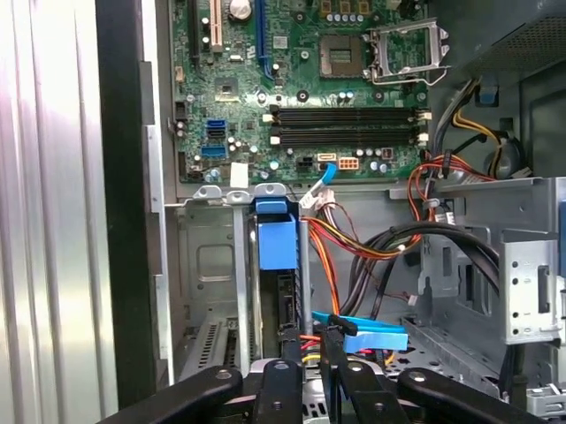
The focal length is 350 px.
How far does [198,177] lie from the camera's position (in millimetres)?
330

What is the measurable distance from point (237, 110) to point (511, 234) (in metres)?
0.253

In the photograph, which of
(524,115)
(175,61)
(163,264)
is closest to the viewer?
(163,264)

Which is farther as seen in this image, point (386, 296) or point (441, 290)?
point (386, 296)

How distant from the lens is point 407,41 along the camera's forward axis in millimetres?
349

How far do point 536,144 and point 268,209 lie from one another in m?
0.319

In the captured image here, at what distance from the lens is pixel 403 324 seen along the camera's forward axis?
0.357 m

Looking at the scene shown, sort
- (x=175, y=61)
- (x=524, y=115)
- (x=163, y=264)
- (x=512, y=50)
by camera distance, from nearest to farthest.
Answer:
(x=163, y=264)
(x=512, y=50)
(x=175, y=61)
(x=524, y=115)

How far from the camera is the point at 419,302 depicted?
373 millimetres

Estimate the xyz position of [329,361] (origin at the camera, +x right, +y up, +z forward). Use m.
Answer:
(0.017, -0.052, 0.124)

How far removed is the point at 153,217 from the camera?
0.181 meters

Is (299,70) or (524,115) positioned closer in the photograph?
(299,70)

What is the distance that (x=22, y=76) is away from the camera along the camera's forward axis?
13.13 inches

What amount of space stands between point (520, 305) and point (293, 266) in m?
0.139

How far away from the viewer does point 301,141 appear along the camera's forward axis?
33.7 cm

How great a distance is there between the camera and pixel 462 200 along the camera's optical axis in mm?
309

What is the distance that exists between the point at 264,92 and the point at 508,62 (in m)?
0.221

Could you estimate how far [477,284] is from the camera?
1.175 feet

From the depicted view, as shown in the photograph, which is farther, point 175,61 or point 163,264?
point 175,61

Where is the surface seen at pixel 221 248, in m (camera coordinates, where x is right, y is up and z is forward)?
(-0.062, -0.033, 0.353)

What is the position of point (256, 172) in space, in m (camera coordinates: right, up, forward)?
(-0.026, 0.042, 0.338)

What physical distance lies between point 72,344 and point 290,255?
282 millimetres

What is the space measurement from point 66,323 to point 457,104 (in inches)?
17.46
